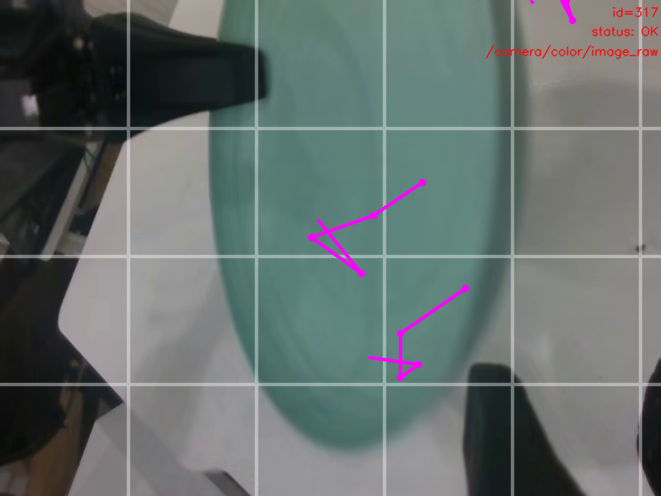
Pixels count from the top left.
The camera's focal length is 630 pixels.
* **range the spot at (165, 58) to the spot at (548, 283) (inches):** 9.1
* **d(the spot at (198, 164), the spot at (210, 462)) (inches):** 13.0
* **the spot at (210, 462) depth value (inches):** 20.7
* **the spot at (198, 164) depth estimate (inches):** 27.7
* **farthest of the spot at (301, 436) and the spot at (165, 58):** spot at (301, 436)
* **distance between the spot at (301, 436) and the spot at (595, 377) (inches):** 8.6
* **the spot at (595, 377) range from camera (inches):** 12.4
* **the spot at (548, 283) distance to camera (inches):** 13.7
